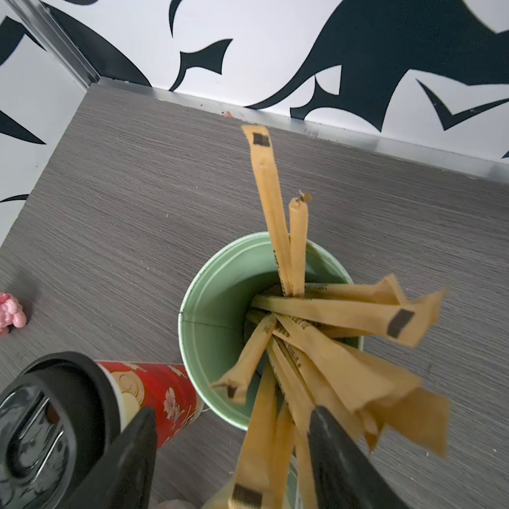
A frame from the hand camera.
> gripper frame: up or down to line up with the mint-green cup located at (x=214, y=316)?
down
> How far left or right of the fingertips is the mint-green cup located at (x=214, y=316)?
left: 18 mm
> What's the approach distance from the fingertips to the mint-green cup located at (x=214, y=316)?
~104 mm
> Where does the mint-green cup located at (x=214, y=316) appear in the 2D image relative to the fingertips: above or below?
above
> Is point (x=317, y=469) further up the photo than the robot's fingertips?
no
